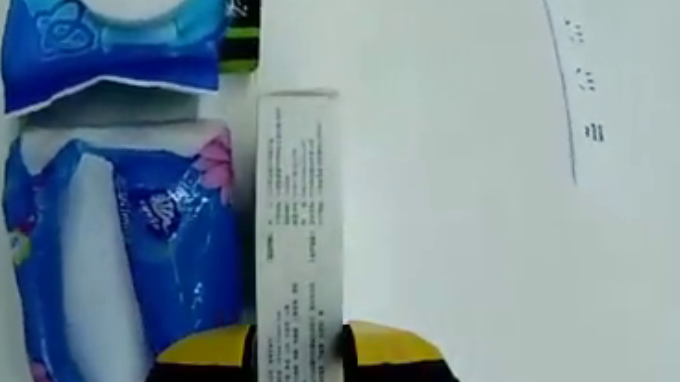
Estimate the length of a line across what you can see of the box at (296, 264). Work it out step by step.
True size ≈ 2.8 cm
Edge pixels: (256, 264), (341, 264)
Size in the image = 341 - 256 = 85 px
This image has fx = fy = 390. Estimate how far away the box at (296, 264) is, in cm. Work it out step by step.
Distance = focal length * true size / size in the image = 390 * 2.8 / 85 = 12.8 cm
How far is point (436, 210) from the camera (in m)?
0.20
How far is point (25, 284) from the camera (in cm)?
10.7
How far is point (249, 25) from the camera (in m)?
0.19
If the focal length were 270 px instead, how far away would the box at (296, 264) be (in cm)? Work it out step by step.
Distance = focal length * true size / size in the image = 270 * 2.8 / 85 = 8.9 cm
